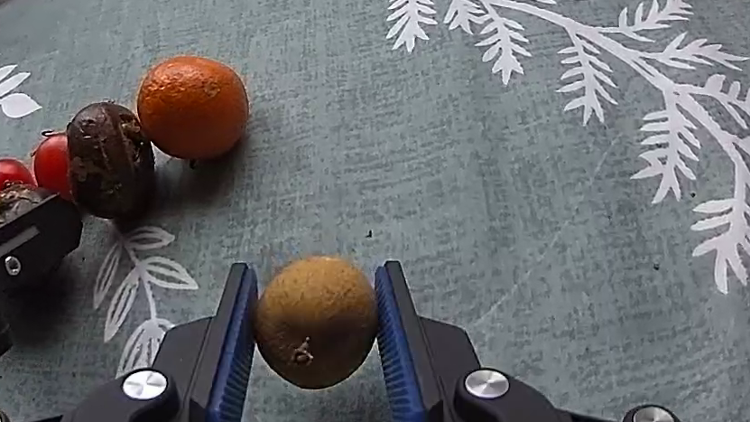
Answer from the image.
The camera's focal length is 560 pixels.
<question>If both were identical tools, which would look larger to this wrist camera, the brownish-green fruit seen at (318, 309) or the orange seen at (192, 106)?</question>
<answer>The brownish-green fruit.</answer>
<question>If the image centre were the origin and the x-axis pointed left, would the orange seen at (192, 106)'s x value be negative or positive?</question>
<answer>Positive.</answer>
